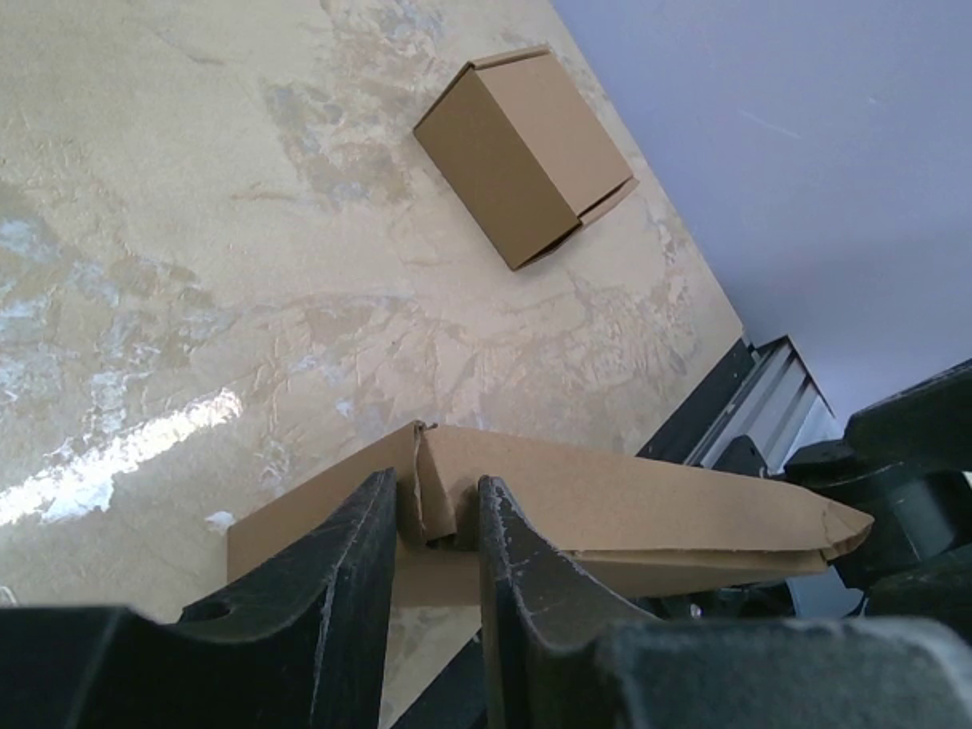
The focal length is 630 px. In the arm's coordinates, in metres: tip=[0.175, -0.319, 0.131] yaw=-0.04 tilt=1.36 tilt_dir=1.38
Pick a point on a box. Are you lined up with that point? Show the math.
Box: pixel (657, 528)
Where the gripper would land, going straight down: (436, 491)
Offset right in the picture ≈ 0.076 m
Offset up in the picture ≈ 0.002 m
Picture right, in the arm's axes = (cos(yaw), sin(yaw)) = (cos(-0.04), sin(-0.04)) = (0.999, -0.040)
Picture up, in the arm's axes = (-sin(yaw), cos(yaw)) = (0.040, 0.999)
Move = offset right · picture right + offset up · picture up = 0.076 · (0.999, -0.040) + 0.002 · (0.040, 0.999) = (0.076, -0.001) m
Goal = tip + move = (0.175, -0.319) + (0.076, -0.001) = (0.251, -0.320) m
Length of the move = √(0.076² + (-0.001)²) = 0.076 m
Lined up (within 0.02 m)? 0.076 ≥ 0.02, so no
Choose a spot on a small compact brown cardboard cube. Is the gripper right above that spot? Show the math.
Small compact brown cardboard cube: pixel (512, 135)
Where the gripper would land, going straight down: (436, 491)
Offset right in the picture ≈ 0.091 m
Offset up in the picture ≈ 0.249 m
Picture right, in the arm's axes = (cos(yaw), sin(yaw)) = (cos(-0.04), sin(-0.04)) = (0.999, -0.040)
Picture up, in the arm's axes = (-sin(yaw), cos(yaw)) = (0.040, 0.999)
Move = offset right · picture right + offset up · picture up = 0.091 · (0.999, -0.040) + 0.249 · (0.040, 0.999) = (0.101, 0.245) m
Goal = tip + move = (0.175, -0.319) + (0.101, 0.245) = (0.276, -0.074) m
Length of the move = √(0.101² + 0.245²) = 0.265 m
Lined up (within 0.02 m)? 0.265 ≥ 0.02, so no
